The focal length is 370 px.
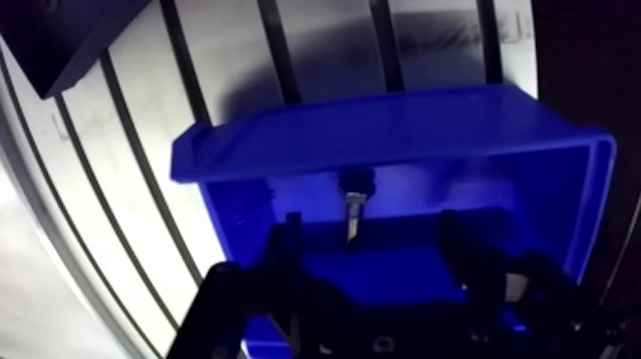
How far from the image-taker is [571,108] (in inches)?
36.60

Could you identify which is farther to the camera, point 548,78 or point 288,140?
point 548,78

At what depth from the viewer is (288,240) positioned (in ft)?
0.47

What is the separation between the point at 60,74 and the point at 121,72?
0.124ft

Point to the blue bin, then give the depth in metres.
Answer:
[382, 134], 0.122 metres

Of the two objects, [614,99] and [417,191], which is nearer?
[417,191]

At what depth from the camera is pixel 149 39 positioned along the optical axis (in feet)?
0.56

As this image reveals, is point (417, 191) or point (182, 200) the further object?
point (182, 200)

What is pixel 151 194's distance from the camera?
21.8 cm

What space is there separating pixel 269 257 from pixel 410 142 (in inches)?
2.48

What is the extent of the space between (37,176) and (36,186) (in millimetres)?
11

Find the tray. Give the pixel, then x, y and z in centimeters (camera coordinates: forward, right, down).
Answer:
(58, 39), at (16.6, -14.6, -8.4)

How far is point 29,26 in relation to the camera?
16.0cm

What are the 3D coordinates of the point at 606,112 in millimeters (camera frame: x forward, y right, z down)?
(913, 1012, -240)

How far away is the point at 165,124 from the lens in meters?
0.19

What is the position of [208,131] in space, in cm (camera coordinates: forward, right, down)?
(16.3, -4.5, -2.4)

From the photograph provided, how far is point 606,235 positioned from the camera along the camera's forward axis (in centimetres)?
114.8

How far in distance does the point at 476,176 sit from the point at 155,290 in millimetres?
251

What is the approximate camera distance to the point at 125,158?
8.17 inches
